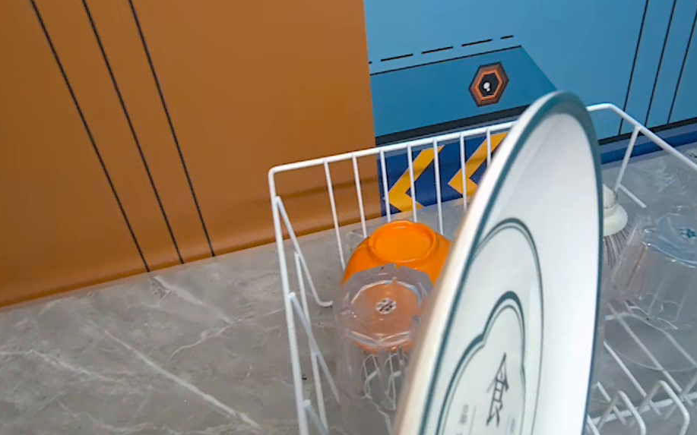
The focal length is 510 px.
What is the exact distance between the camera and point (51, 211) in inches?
21.11

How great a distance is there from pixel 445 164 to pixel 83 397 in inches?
17.08

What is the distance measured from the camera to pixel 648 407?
0.350m

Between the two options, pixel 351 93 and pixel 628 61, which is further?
pixel 628 61

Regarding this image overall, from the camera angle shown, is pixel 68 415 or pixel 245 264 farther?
pixel 245 264

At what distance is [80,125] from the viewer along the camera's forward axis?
19.87 inches

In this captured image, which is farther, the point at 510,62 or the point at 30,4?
the point at 510,62

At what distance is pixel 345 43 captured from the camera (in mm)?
523

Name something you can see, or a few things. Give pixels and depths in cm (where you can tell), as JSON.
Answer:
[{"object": "orange bowl", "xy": [397, 247], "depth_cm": 40.7}, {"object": "dish rack", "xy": [276, 176]}]

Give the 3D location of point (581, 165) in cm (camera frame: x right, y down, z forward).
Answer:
(7.2, -1.4, 15.5)

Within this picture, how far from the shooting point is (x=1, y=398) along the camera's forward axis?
438mm

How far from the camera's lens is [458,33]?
545 mm

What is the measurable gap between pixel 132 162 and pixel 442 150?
0.334m

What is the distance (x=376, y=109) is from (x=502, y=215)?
0.459 metres

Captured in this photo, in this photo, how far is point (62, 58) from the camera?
476 millimetres

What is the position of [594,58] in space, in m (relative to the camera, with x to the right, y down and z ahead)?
(0.285, -0.170, 0.594)

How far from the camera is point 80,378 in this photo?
1.464 feet

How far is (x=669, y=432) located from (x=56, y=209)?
0.575m
